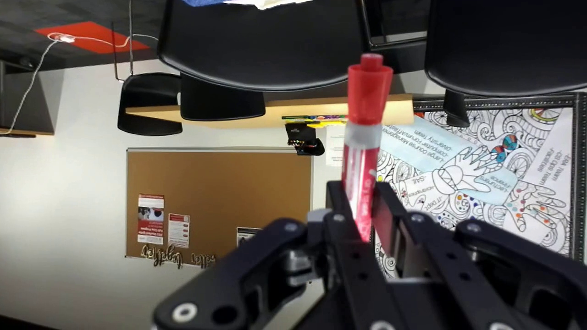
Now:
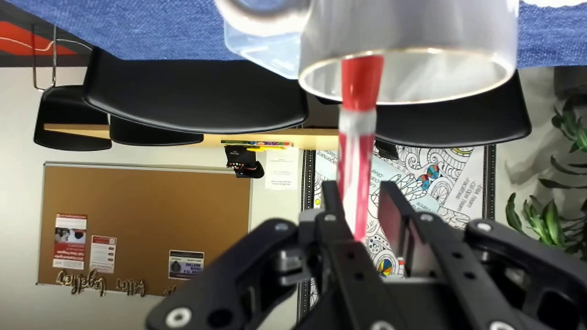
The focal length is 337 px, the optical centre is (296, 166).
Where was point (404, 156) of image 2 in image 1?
[475, 126]
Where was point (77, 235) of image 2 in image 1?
[156, 214]
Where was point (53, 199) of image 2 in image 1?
[136, 181]
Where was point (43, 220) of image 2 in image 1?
[128, 200]
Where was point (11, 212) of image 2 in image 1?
[103, 194]
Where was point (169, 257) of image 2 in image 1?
[237, 234]
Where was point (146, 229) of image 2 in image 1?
[215, 207]
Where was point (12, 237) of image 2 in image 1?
[104, 215]
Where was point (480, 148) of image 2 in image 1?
[568, 113]
